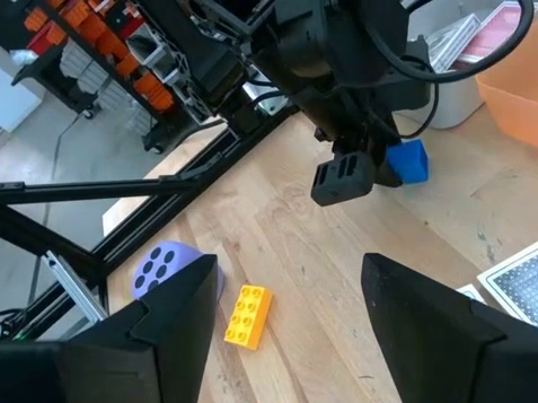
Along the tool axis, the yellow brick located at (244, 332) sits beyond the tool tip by 21.2 cm.
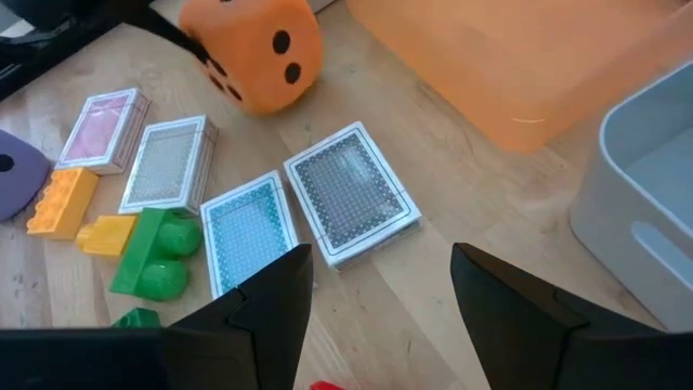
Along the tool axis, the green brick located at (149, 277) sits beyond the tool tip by 10.9 cm.
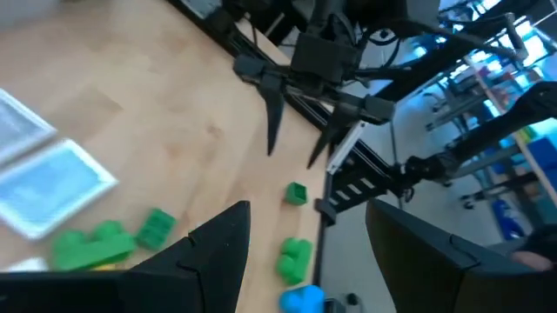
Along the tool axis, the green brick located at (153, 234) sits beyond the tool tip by 16.5 cm.
